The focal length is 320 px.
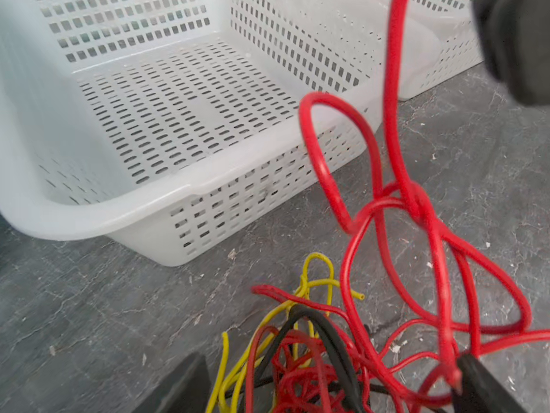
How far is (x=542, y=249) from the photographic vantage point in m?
0.223

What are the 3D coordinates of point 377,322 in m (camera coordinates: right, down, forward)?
(0.068, 0.070, 0.206)

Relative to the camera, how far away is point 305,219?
259 mm

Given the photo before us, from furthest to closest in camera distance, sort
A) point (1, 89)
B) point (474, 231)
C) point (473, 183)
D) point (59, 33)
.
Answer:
point (59, 33) → point (473, 183) → point (474, 231) → point (1, 89)

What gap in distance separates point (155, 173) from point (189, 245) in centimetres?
9.9

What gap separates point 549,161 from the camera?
0.277m

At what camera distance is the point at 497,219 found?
0.242m

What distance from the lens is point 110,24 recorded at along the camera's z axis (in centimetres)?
38.7

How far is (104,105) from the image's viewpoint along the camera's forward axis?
1.150ft

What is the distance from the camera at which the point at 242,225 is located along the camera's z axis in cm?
24.2

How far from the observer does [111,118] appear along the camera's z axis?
33.7 centimetres

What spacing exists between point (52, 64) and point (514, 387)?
18.60 inches

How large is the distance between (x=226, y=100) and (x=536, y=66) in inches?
12.99

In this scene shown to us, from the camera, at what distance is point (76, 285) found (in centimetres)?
24.1

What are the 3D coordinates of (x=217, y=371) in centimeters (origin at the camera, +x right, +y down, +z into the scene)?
(-3.1, 8.8, 20.0)

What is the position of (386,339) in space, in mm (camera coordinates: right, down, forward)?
(71, 78, 199)

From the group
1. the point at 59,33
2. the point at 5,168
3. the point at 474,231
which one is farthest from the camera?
the point at 59,33

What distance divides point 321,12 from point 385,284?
0.233 metres

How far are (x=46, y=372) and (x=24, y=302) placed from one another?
5.0 cm

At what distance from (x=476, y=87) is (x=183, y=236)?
367 millimetres

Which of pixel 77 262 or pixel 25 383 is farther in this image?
pixel 77 262

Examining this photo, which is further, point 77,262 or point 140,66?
point 140,66

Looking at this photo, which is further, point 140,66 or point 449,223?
point 140,66
